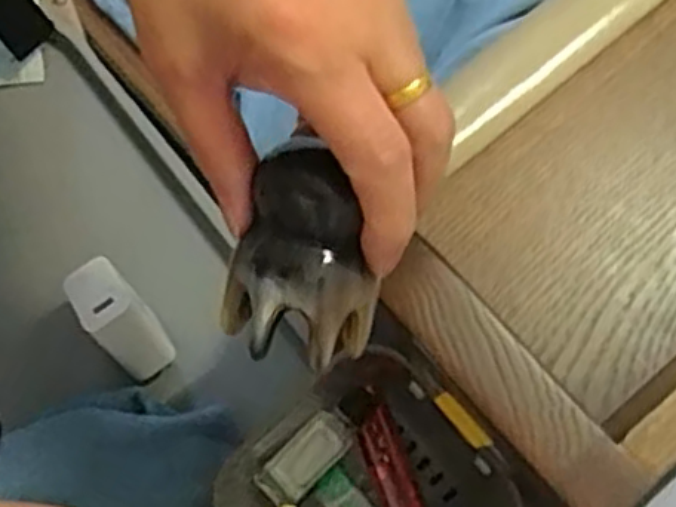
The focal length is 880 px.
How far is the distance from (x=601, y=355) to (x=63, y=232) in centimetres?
35.1

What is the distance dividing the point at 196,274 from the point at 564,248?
26.6cm

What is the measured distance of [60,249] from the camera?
553 millimetres

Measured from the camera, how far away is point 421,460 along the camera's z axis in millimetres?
418

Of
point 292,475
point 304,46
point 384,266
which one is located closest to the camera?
point 304,46

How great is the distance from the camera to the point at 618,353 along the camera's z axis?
13.80 inches

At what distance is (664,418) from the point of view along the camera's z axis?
286mm

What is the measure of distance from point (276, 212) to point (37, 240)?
0.336 meters

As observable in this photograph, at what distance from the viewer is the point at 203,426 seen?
0.469 meters

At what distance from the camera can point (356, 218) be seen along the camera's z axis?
256 mm

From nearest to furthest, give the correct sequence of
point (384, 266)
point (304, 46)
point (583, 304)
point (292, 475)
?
point (304, 46), point (384, 266), point (583, 304), point (292, 475)

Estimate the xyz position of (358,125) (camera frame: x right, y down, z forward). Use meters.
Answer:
(0.005, -0.034, 0.233)

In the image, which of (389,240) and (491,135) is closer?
(389,240)

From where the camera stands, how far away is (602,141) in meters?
0.371

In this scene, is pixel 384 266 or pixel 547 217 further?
pixel 547 217

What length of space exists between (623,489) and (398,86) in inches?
5.69

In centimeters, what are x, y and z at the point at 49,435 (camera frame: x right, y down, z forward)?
(-14.9, 9.4, 45.5)

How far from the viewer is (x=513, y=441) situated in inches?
11.22

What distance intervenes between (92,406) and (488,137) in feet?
0.812

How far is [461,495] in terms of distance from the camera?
1.337 feet

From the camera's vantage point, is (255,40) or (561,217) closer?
(255,40)

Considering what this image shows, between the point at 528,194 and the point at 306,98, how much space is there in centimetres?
15.9

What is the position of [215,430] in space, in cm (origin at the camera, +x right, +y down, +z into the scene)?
(-6.6, 9.5, 47.3)
